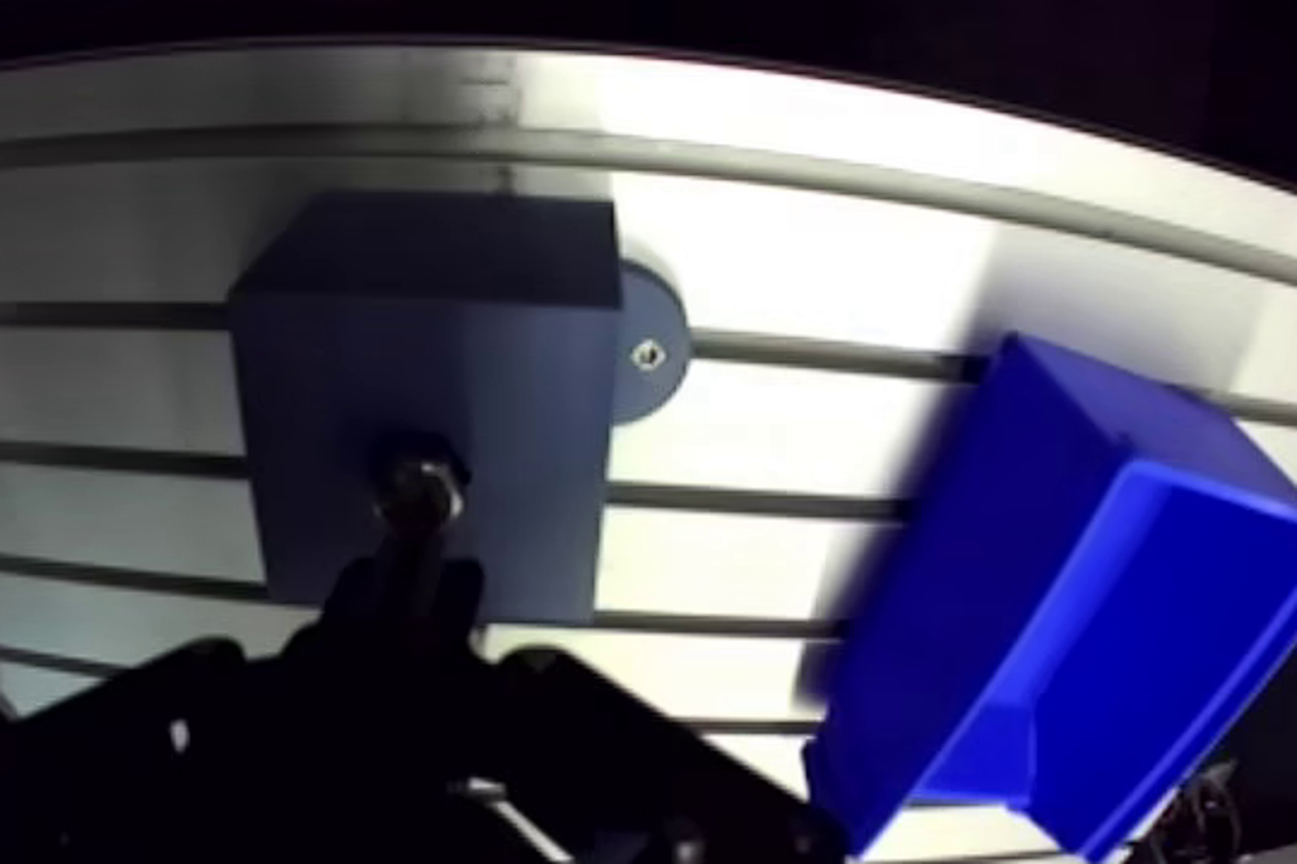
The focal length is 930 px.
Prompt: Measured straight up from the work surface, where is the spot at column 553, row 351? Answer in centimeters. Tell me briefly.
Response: It's 7.0 centimeters up.

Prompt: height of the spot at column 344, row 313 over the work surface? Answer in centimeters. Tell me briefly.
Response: Its height is 7.0 centimeters.

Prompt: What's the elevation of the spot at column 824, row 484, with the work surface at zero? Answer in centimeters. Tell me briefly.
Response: Its height is 0.0 centimeters.

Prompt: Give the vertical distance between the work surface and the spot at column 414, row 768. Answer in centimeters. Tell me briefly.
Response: It's 15.3 centimeters up.

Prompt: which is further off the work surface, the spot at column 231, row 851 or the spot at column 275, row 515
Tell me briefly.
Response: The spot at column 231, row 851 is higher.

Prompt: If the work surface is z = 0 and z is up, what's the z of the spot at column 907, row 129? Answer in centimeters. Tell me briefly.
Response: Its height is 0.0 centimeters.

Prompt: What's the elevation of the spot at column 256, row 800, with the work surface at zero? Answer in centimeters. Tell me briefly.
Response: It's 16.2 centimeters up.

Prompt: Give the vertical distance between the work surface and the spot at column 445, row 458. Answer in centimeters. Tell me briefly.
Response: It's 7.5 centimeters up.

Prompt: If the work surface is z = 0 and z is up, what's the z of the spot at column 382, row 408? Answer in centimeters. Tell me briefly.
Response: Its height is 7.0 centimeters.

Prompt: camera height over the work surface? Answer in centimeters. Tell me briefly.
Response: It's 22.1 centimeters up.

